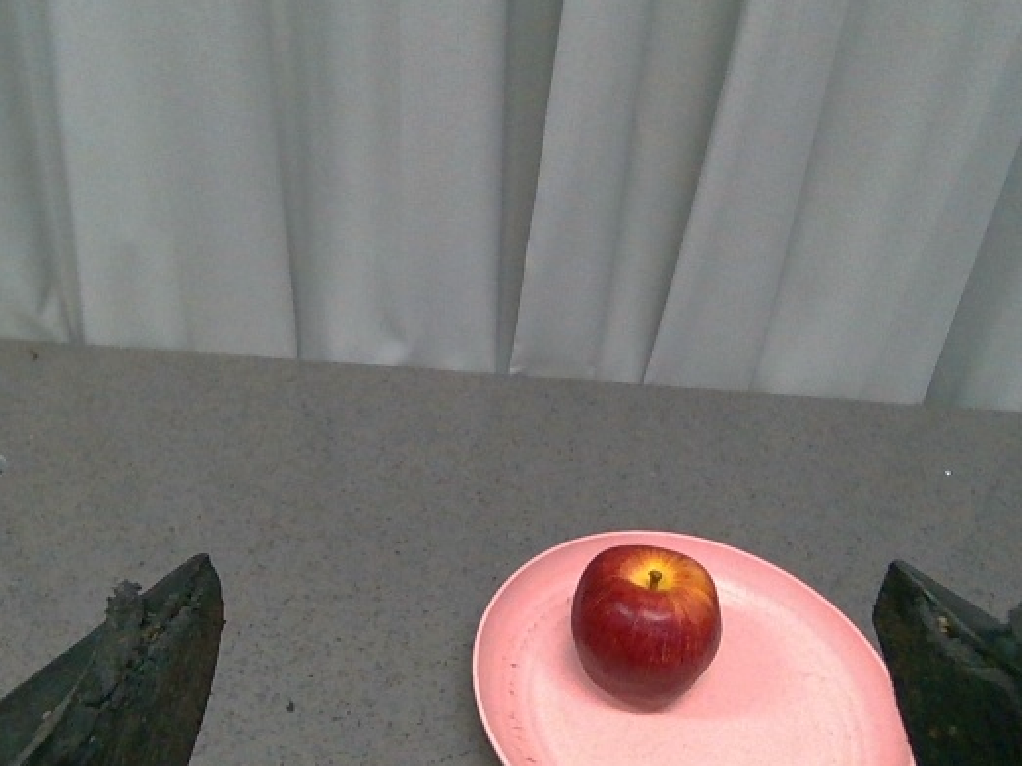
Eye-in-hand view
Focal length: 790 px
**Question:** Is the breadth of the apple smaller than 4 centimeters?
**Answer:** no

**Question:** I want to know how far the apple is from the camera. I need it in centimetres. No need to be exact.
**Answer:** 40 centimeters

